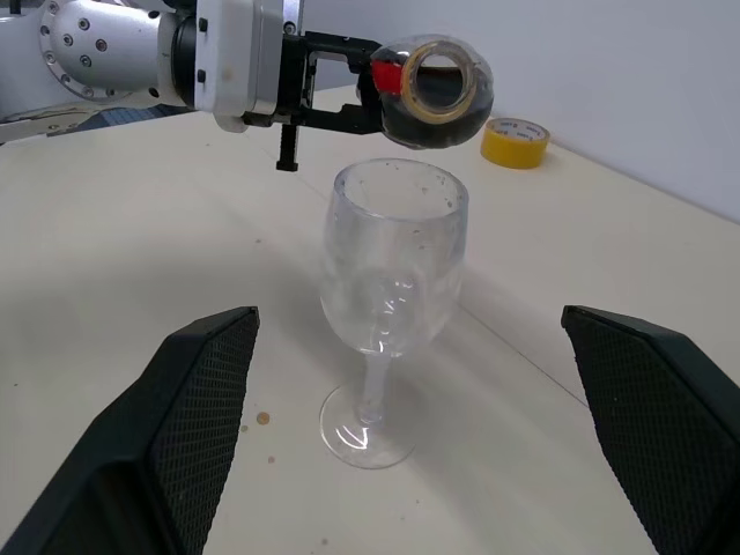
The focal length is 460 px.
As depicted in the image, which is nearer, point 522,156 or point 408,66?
point 408,66

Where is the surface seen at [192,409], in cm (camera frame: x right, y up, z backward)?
(-2.6, -2.0, -6.7)

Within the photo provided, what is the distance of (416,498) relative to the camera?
0.870 feet

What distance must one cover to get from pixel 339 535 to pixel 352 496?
23mm

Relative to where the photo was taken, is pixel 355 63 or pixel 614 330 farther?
pixel 355 63

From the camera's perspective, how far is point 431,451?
0.948ft

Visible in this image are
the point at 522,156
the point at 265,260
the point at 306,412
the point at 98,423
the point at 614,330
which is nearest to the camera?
the point at 98,423

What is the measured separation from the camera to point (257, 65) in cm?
21.3

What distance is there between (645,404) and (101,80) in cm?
28.1

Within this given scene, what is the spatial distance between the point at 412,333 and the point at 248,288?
21.9 centimetres

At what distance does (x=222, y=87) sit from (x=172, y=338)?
17.0 centimetres

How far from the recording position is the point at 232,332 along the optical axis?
0.288ft

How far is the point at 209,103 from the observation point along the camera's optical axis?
21.7cm

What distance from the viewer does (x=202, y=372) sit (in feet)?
0.235

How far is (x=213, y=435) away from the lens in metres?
0.075

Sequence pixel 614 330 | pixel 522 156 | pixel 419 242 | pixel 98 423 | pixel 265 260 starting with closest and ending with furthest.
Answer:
1. pixel 98 423
2. pixel 614 330
3. pixel 419 242
4. pixel 265 260
5. pixel 522 156

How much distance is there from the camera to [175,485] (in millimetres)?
62

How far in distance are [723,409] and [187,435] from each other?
7.5cm

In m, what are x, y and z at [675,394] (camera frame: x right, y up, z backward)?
(0.046, -0.018, -0.067)

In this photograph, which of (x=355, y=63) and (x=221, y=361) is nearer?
(x=221, y=361)

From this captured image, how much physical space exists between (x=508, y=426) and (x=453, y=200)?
18.2cm

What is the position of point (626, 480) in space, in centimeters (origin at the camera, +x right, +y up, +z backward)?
(4.6, -3.6, -7.9)

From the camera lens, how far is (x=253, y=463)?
273 millimetres
